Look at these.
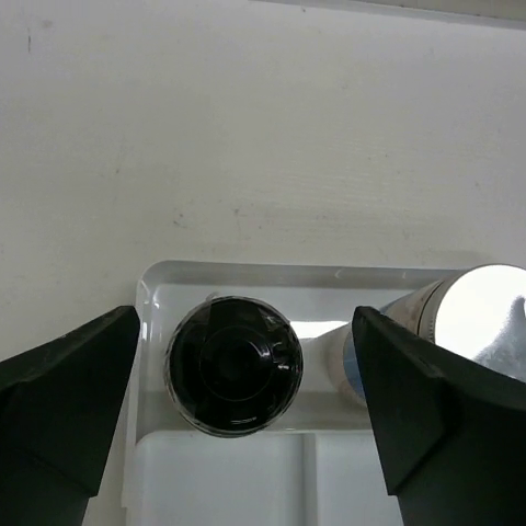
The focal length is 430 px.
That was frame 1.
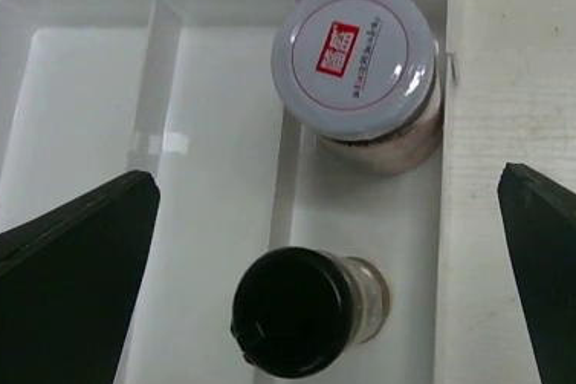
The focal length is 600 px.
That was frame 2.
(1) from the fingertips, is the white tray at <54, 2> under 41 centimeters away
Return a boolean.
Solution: True
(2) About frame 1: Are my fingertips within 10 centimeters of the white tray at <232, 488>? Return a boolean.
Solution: False
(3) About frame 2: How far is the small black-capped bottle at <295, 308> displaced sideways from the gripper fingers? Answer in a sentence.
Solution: I need to move sideways to line up with the small black-capped bottle at <295, 308>, and the move is 1.1 centimeters to the left.
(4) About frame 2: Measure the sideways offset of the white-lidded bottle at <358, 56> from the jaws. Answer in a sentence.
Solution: The lateral offset of the white-lidded bottle at <358, 56> from the gripper fingertips is 1.0 centimeters to the right.
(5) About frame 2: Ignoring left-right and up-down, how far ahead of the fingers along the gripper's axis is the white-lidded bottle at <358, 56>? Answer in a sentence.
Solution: Counting only the direction the gripper points, the white-lidded bottle at <358, 56> is ahead of the jaw tips by 7.6 centimeters.
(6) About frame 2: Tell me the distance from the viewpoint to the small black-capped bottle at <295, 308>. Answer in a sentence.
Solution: The depth of the small black-capped bottle at <295, 308> is 19.2 centimeters.
